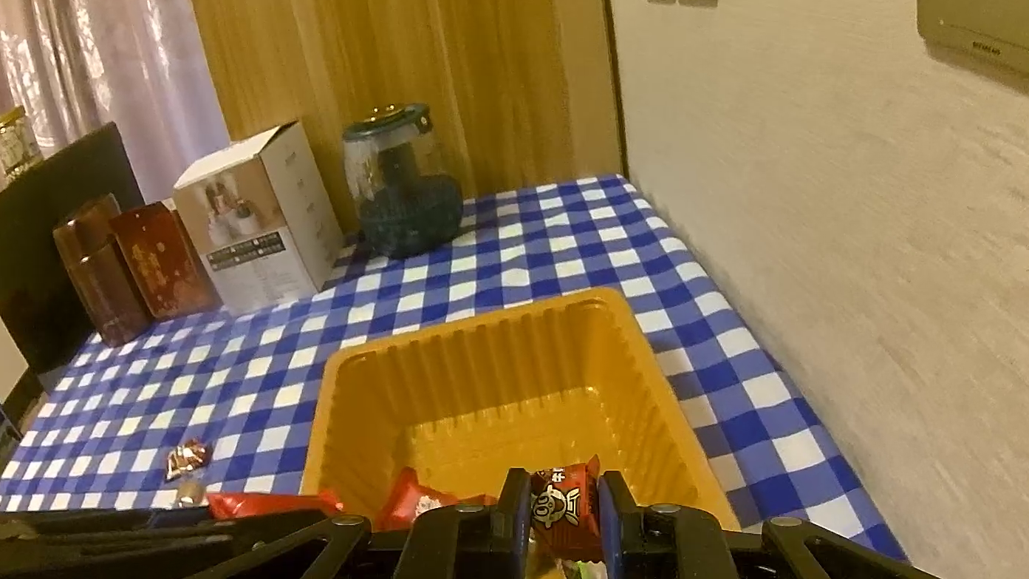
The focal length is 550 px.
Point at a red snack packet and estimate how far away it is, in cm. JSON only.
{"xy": [563, 492], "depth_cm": 12.9}
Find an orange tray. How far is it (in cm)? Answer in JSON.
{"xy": [555, 381], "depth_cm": 40.3}
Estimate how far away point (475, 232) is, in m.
0.644
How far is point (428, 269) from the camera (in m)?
0.592
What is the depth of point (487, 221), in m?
0.663
